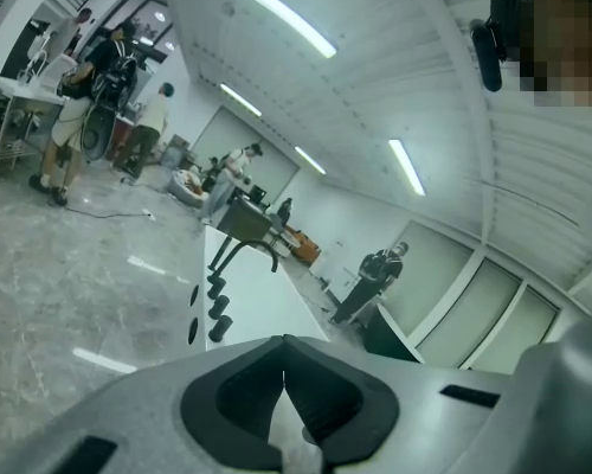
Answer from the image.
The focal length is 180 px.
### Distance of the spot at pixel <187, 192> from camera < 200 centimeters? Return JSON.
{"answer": false}

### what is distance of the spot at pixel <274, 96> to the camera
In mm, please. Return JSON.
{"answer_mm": 3352}

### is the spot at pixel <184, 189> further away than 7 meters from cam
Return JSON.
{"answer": false}

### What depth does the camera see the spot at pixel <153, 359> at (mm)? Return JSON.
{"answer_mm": 644}

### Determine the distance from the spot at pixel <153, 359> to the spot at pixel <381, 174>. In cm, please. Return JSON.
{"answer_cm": 446.7}

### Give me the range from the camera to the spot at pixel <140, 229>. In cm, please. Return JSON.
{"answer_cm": 145.4}

